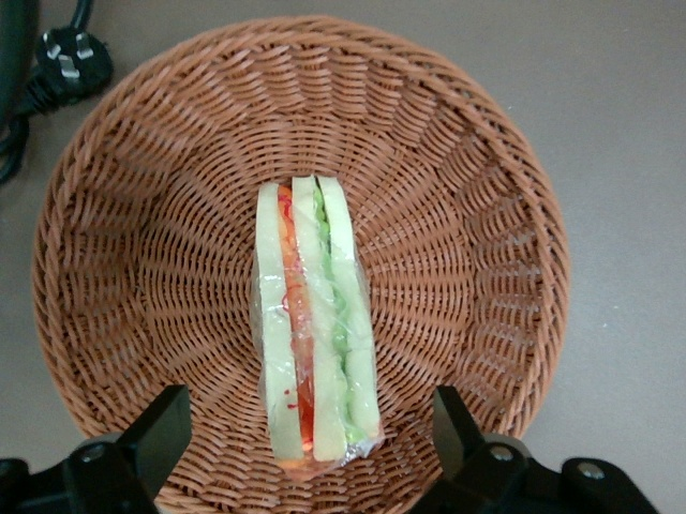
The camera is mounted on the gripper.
**The plug at (72, 59) sits on which side of the fingers, left or right? Answer in a sentence.**
In this image, the plug at (72, 59) sits on the gripper's left.

**How far left or right should I steer the arm to line up with the basket at (138, 214)? Answer in a sentence.**
The lateral move that lines the hand up with the basket at (138, 214) is 0.117 metres left.

**Estimate the sideways and vertical offset of the sandwich at (312, 334) from the gripper's line of sight. Answer in a sentence.**
Lining up the fingers on the sandwich at (312, 334) means moving them 0.002 metres left and 0.018 metres up.

**Along the approach direction, how far must the gripper still advance to reach the basket at (138, 214)? Answer in a sentence.**
The along-axis distance from the fingertips to the basket at (138, 214) works out to 0.109 metres.

**How much farther forward along the approach axis is the plug at (72, 59) than the fingertips? Answer in a sentence.**
The approach-axis offset between the TCP and the plug at (72, 59) is 0.104 metres.

**In the gripper's own frame, where vertically is the basket at (138, 214) compared with the gripper's line of pointing? Answer in a sentence.**
The vertical component of the basket at (138, 214)'s offset from the gripper axis, in the wrist image, is 0.066 metres up.

**what's the forward distance to the sandwich at (312, 334) from the fingertips along the gripper's axis
Answer in a sentence.**
To be level with the sandwich at (312, 334), the gripper must still advance 0.020 metres.

